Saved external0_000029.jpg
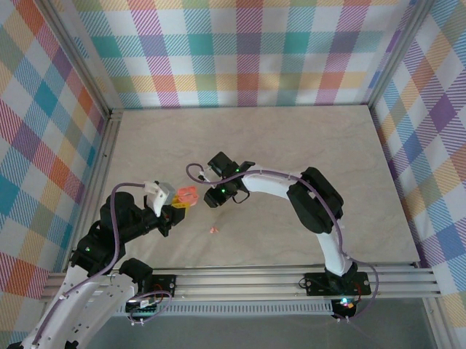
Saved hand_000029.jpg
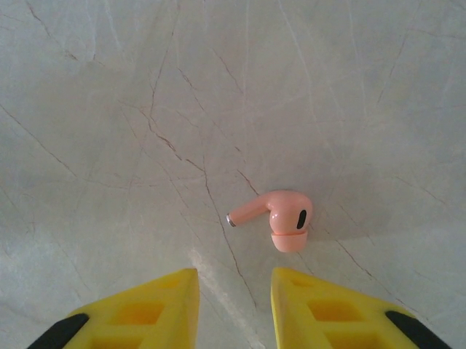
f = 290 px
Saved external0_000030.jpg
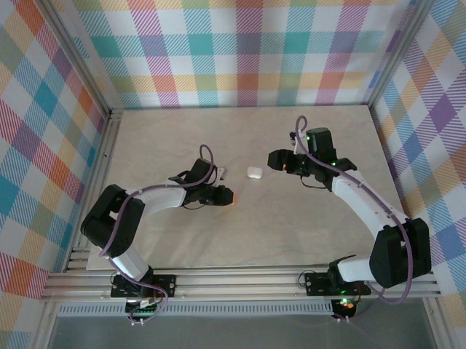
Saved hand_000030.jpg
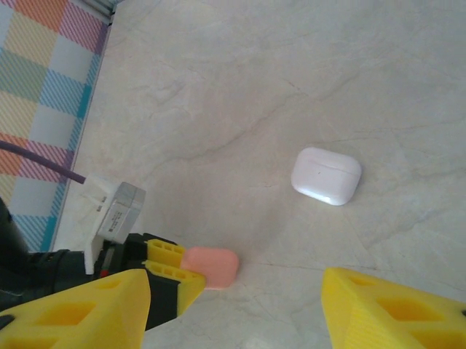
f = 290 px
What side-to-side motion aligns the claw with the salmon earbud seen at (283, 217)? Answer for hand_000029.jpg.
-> 1.7 cm to the right
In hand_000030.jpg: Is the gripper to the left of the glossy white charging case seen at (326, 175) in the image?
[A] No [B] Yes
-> [B] Yes
